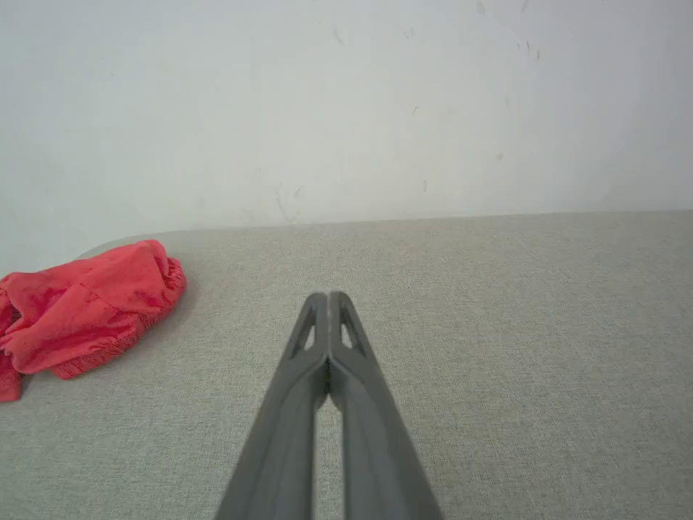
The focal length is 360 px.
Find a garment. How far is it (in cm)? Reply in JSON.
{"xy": [68, 317], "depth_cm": 26.7}
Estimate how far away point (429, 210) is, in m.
0.67
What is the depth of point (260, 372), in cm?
27.8
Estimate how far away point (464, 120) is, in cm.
57.8
